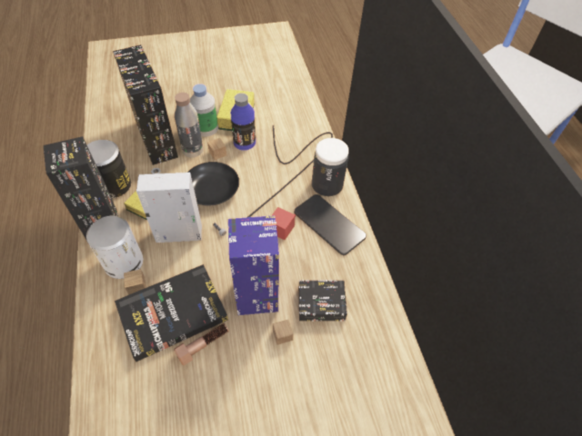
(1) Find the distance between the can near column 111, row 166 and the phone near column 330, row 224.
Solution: The can near column 111, row 166 and the phone near column 330, row 224 are 45.8cm apart.
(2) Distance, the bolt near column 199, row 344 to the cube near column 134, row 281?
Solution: Between the bolt near column 199, row 344 and the cube near column 134, row 281, the distance is 17.6cm.
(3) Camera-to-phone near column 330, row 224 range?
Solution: Relative to the camera, the phone near column 330, row 224 sits at a depth of 95.6cm.
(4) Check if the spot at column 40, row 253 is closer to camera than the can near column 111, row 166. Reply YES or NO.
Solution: NO
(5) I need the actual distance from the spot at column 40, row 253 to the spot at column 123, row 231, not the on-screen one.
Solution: The distance from the spot at column 40, row 253 to the spot at column 123, row 231 is 128.2cm.
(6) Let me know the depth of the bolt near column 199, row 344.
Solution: The range from the camera to the bolt near column 199, row 344 is 78.1cm.
